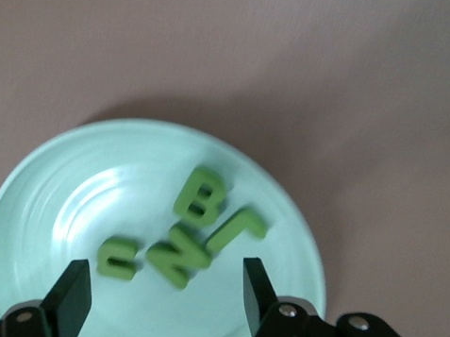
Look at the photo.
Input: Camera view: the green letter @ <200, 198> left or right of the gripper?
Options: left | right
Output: right
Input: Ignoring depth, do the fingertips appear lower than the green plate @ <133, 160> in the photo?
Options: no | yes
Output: yes
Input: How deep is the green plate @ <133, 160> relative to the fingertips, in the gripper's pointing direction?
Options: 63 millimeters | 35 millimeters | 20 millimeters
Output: 63 millimeters
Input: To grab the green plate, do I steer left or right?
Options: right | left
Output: left
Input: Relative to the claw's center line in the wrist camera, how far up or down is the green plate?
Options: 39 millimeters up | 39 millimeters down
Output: 39 millimeters up
